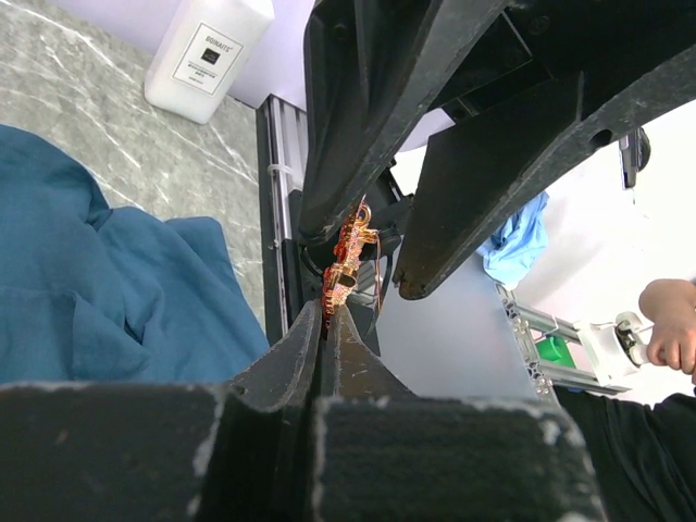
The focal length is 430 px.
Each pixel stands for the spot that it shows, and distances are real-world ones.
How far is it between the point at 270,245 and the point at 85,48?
0.953 feet

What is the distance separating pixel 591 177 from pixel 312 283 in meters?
1.101

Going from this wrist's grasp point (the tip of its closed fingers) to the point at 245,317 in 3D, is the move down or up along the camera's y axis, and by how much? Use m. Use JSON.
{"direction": "down", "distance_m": 0.032}

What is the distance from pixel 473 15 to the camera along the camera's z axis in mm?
101

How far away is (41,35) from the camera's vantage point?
428 mm

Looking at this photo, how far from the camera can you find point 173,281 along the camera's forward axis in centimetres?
37.6

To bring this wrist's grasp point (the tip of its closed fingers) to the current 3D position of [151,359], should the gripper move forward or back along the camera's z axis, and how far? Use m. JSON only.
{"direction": "forward", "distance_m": 0.137}

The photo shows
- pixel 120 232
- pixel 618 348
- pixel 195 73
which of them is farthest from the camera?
pixel 618 348

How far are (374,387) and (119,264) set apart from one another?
316mm

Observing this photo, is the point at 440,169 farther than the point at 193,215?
No

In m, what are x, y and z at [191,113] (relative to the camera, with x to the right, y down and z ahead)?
(-0.181, -0.176, 0.497)

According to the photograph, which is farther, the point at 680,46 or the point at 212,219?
the point at 212,219

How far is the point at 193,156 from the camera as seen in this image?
1.578 ft

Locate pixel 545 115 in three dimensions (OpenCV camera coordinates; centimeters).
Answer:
(6.3, -4.7, 13.5)

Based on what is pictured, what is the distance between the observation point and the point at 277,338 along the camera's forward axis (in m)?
0.433

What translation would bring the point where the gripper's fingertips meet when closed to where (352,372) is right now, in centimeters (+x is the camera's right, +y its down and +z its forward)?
(0.7, 0.4, -6.3)

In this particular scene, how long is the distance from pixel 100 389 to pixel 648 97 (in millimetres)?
152

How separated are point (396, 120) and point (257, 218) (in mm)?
410

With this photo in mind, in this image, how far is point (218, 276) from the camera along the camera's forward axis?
1.343 feet

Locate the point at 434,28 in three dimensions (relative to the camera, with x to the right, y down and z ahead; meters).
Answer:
(0.021, -0.055, 0.099)

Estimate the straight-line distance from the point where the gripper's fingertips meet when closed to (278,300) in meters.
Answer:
0.317

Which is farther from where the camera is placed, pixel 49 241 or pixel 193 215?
pixel 193 215

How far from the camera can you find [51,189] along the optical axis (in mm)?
336

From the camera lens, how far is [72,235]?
0.317m

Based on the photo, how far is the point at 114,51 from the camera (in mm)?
484

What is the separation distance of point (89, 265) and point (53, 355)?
6.7cm

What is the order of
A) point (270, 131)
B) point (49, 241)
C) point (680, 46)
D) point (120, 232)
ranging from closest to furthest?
point (680, 46) < point (49, 241) < point (120, 232) < point (270, 131)
